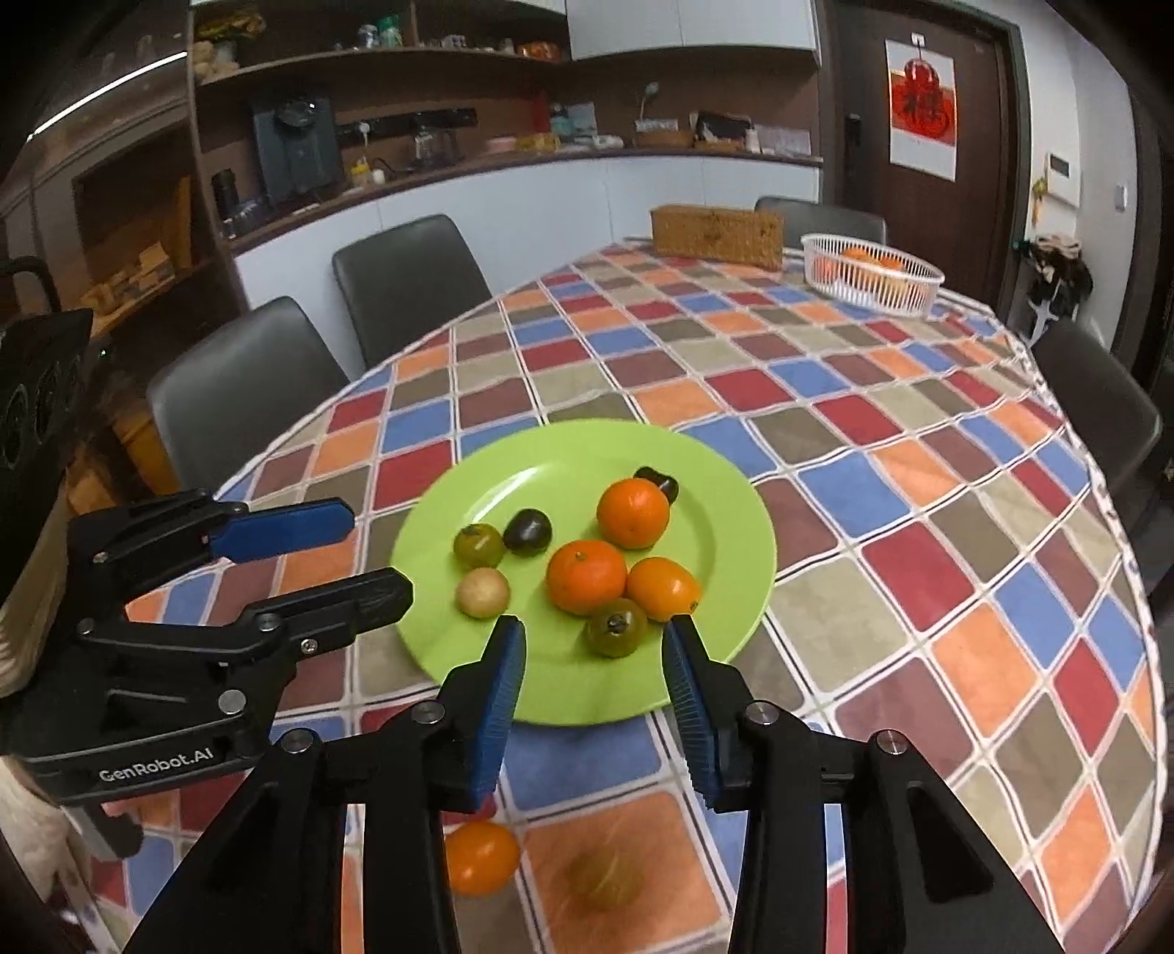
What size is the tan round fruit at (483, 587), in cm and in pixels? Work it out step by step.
Real size: about 2.6 cm
Opposite edges: (483, 567), (483, 618)
Apparent size = 618 - 567 = 51 px
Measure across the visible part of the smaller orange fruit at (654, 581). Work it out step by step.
Real size: about 3.5 cm
Opposite edges: (636, 563), (687, 613)
Apparent size = sqrt((687 - 636)^2 + (613 - 563)^2) = 71 px
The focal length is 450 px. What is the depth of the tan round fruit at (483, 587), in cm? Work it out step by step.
Distance = focal length * real size / apparent size = 450 * 2.6 / 51 = 22.9 cm
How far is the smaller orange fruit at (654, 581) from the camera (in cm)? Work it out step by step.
Distance = focal length * real size / apparent size = 450 * 3.5 / 71 = 22.2 cm
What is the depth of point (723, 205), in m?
1.47
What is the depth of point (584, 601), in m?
0.21
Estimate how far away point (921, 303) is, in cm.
53.1
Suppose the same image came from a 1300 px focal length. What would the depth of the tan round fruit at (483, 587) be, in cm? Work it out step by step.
Distance = focal length * real size / apparent size = 1300 * 2.6 / 51 = 66.3 cm
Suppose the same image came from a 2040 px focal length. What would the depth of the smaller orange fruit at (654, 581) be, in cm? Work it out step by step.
Distance = focal length * real size / apparent size = 2040 * 3.5 / 71 = 100.6 cm
